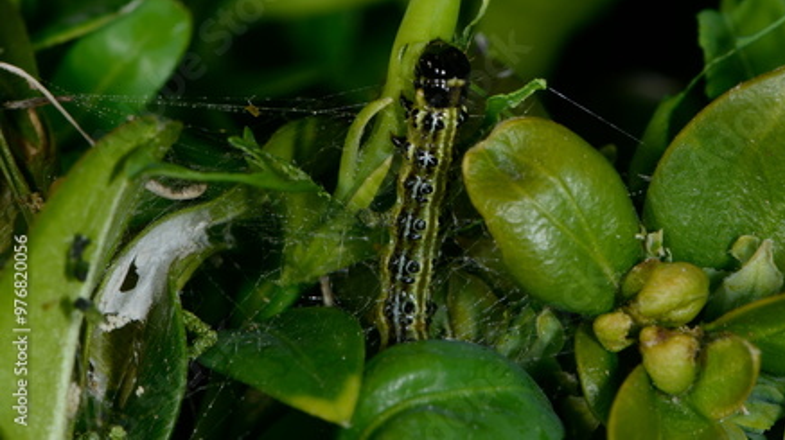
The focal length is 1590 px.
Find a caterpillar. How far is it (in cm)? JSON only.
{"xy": [423, 191], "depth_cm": 9.5}
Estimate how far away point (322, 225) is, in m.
0.089
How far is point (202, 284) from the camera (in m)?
0.093
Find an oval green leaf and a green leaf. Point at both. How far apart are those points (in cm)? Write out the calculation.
Oval green leaf: at (554, 212), depth ≈ 8.5 cm
Green leaf: at (403, 60), depth ≈ 9.2 cm
Gap across the image ≈ 1.2 cm
Depth gap = 9.2 - 8.5 = 0.7 cm
Distance = √(gap across the image² + depth gap²) = √(1.2² + 0.7²) = 1.4 cm
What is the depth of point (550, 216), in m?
0.085
